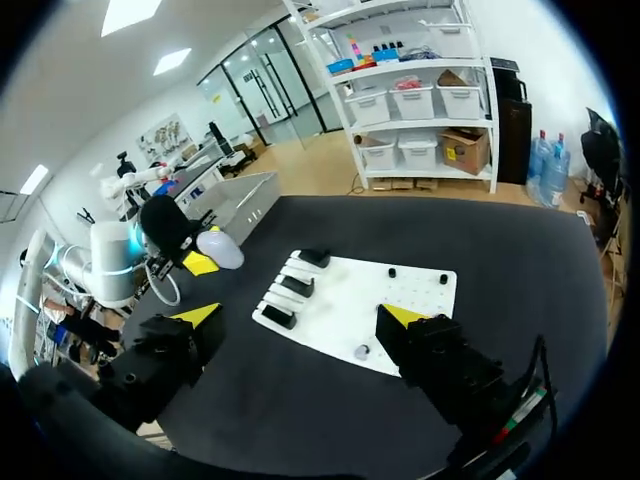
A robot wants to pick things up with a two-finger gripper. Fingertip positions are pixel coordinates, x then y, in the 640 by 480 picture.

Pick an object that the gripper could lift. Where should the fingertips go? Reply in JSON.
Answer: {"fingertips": [[296, 265], [337, 261]]}

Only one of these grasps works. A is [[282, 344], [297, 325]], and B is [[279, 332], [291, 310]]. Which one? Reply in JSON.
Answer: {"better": "B", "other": "finger_hits_object"}

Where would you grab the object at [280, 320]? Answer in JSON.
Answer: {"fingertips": [[276, 331], [289, 309]]}

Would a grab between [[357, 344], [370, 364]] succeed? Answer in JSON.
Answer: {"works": true}

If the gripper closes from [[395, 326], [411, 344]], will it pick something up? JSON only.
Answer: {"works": false, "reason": "misses"}

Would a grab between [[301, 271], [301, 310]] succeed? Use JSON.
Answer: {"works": true}

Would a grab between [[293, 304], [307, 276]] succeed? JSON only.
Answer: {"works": true}

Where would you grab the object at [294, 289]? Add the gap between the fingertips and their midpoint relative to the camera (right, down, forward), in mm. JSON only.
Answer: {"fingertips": [[296, 301], [307, 280]], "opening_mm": 40, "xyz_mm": [-10, 92, 332]}

